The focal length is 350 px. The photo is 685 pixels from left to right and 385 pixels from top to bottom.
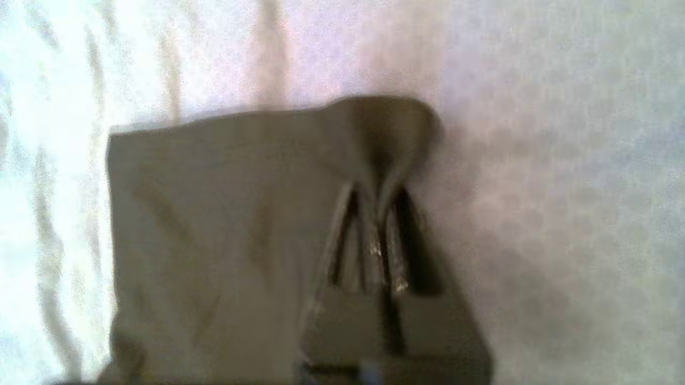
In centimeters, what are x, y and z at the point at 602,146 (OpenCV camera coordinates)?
(7.1, -1.4, 9.3)

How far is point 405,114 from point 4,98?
307mm

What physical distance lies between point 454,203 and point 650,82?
0.195ft

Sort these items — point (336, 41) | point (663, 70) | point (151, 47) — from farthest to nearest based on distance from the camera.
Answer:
point (151, 47), point (336, 41), point (663, 70)

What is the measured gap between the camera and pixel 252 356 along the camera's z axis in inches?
5.56

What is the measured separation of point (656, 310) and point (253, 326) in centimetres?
13.2

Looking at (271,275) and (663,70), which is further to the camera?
(271,275)

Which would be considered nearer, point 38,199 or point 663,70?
point 663,70

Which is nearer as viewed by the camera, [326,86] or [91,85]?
[326,86]

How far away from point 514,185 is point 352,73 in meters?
0.069

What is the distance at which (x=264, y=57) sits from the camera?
0.149 m

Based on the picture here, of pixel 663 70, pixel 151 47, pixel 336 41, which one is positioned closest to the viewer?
pixel 663 70

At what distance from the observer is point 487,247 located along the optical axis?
10.5 centimetres

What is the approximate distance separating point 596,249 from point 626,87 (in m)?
0.044

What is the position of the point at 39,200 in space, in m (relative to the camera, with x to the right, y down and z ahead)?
(-0.204, 0.003, 0.229)

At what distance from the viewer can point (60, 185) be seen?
219mm

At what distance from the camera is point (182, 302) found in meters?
0.158

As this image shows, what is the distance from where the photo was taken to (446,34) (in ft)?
0.370

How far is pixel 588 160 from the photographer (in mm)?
94

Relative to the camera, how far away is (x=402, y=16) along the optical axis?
0.393ft

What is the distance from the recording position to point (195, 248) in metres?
0.157

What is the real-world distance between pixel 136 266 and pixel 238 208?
0.234 ft

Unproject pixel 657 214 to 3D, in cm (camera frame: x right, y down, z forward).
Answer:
(8.1, 0.5, 8.7)
